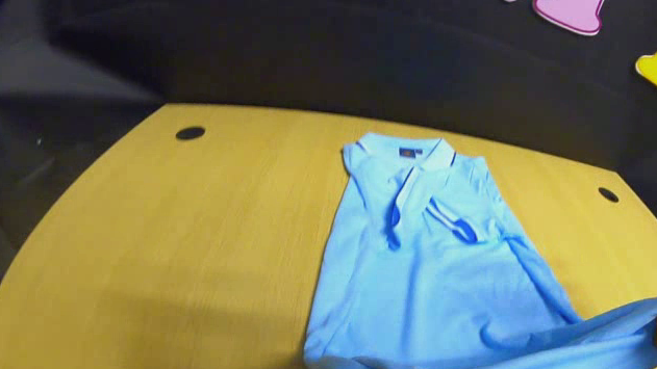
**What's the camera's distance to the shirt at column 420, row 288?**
12 in

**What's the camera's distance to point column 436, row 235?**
15 in

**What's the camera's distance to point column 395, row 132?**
25 in

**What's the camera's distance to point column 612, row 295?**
12 in

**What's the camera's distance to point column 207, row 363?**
9 in

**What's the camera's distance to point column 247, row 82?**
23 in

